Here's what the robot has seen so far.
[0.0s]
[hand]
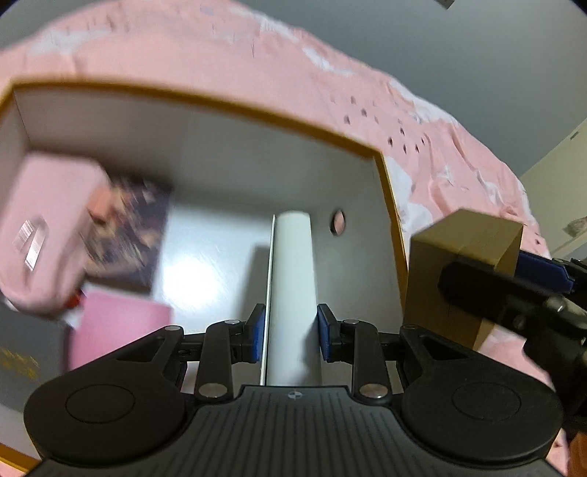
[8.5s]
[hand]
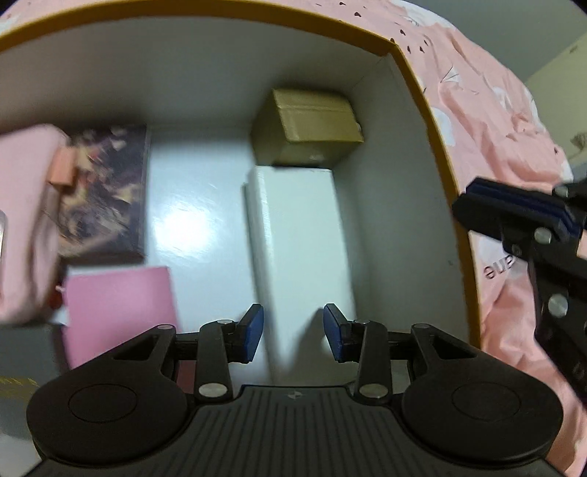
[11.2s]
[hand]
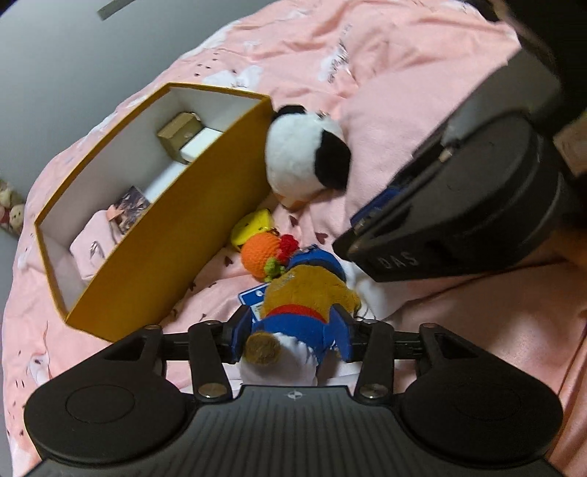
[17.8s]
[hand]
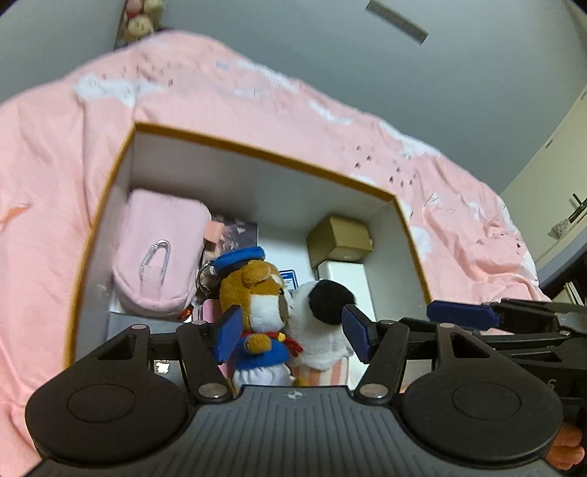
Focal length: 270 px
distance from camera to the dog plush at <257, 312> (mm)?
188 mm

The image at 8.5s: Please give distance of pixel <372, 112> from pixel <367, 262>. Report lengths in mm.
104 mm

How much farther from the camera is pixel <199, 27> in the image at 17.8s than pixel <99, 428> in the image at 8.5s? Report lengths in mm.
1198 mm

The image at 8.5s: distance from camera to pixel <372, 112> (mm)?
160 mm

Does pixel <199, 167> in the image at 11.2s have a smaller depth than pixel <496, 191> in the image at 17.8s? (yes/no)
yes

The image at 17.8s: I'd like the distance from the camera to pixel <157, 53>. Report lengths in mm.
494 mm

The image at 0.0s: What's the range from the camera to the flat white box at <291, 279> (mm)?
160 mm

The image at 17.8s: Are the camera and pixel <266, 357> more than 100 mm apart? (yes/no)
yes

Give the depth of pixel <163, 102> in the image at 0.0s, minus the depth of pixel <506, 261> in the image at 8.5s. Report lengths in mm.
-115 mm

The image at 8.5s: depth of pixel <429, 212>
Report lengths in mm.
135 mm

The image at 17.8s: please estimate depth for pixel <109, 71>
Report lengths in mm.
391 mm

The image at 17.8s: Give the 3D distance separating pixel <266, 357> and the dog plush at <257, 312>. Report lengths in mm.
35 mm

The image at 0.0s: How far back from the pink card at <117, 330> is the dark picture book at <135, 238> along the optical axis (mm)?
27 mm

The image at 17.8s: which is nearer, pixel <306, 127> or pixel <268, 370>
pixel <268, 370>

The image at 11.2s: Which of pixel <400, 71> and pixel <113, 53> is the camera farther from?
pixel <113, 53>

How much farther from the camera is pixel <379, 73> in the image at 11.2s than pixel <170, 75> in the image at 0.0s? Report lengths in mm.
57 mm

